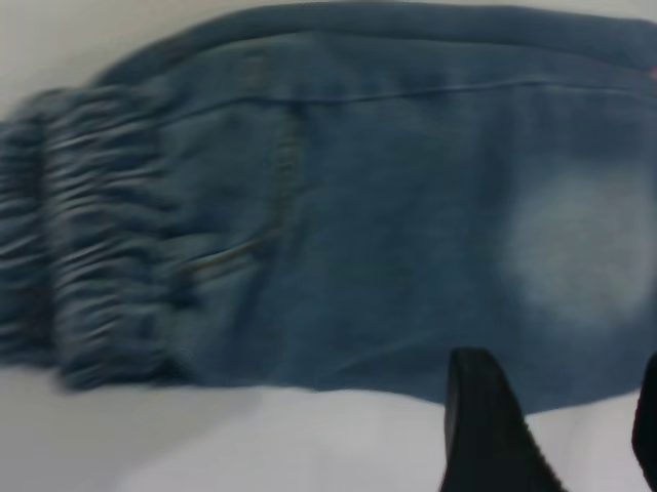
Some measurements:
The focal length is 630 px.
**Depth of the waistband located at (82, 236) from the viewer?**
11.2 inches

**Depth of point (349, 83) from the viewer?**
13.4 inches

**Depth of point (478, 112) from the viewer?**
14.7 inches

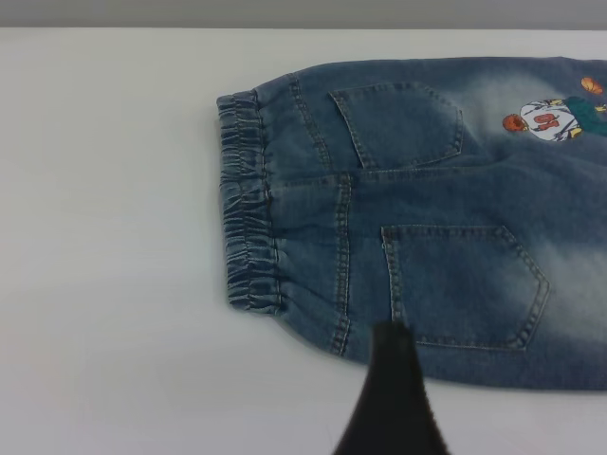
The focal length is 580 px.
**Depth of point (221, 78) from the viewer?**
25.5 inches

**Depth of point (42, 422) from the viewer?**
16.2 inches

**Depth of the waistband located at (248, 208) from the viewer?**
20.5 inches

